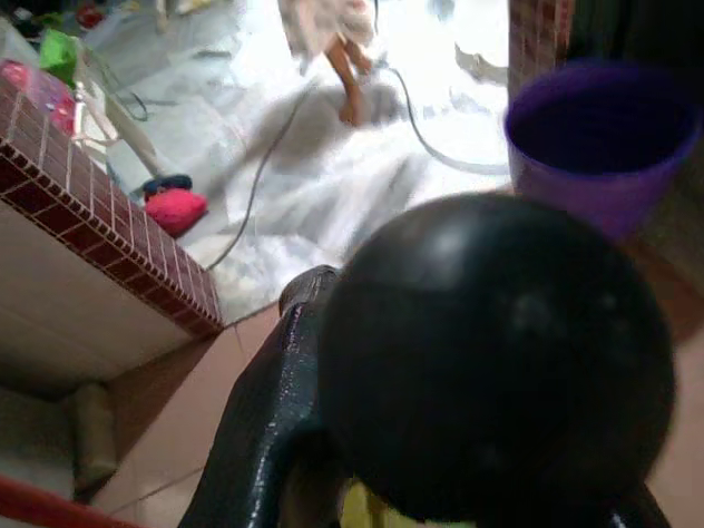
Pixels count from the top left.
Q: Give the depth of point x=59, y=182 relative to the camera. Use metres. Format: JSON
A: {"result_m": 0.707}
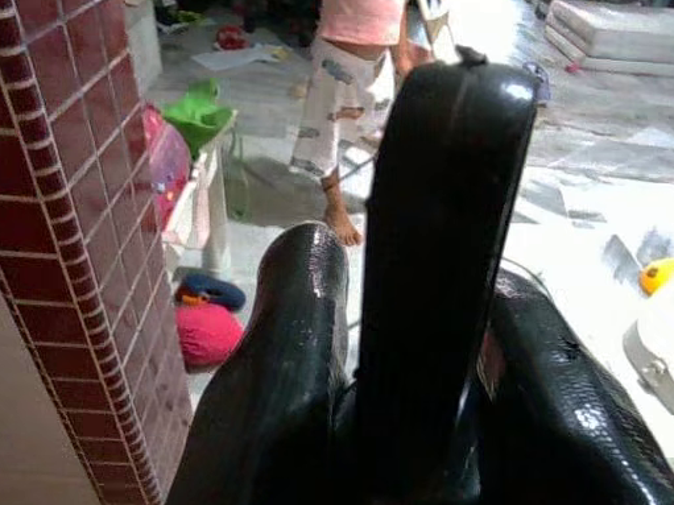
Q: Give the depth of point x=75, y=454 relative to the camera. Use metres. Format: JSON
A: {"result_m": 0.598}
